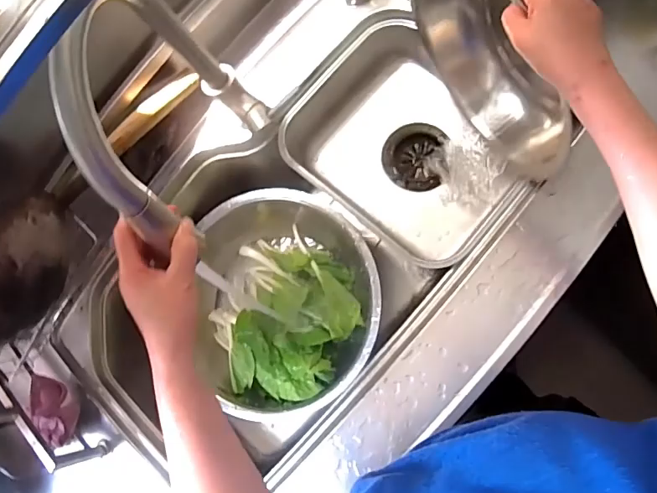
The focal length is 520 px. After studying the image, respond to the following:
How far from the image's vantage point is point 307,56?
0.703m

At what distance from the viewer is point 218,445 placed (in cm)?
39.9

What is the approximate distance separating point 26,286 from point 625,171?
23.13 inches

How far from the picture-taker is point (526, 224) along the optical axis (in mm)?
594

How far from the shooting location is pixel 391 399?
57.9 centimetres

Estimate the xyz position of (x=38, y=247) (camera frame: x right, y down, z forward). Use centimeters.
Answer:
(-31.7, -0.6, 50.0)

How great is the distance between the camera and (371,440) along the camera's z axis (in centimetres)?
57.5

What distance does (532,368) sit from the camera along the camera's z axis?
3.652 feet

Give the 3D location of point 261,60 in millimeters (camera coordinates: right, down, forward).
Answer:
(-95, -268, 704)

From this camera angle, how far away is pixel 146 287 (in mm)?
414

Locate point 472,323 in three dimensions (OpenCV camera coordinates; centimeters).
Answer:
(16.8, 8.8, 57.8)

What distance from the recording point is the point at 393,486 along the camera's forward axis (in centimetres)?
34.1

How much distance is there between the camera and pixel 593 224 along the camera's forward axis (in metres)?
0.577
